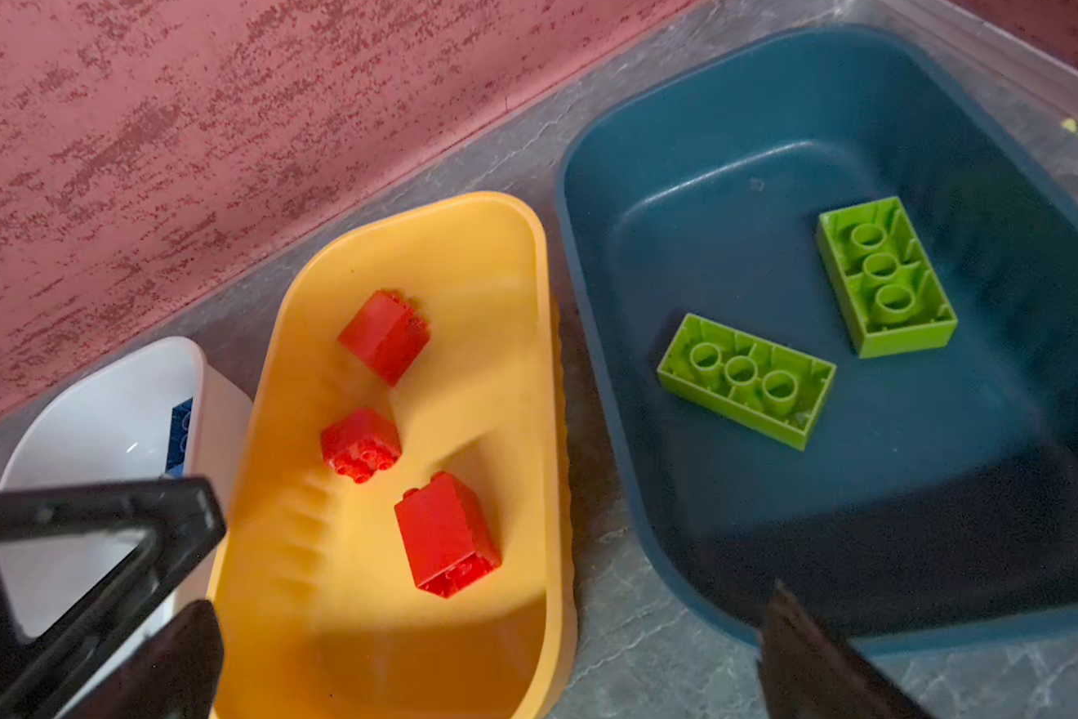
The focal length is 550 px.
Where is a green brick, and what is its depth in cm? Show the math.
Pixel: (728, 370)
Edge pixels: (726, 417), (761, 338)
Span in pixels = √((761 − 726)² + (417 − 338)²) = 86 px
True span ≈ 3.7 cm
Distance = focal length × true span ÷ span in pixels = 550 × 3.7 ÷ 86 = 23.7 cm
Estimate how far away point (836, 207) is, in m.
0.28
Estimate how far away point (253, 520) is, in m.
0.27
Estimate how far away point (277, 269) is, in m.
0.46
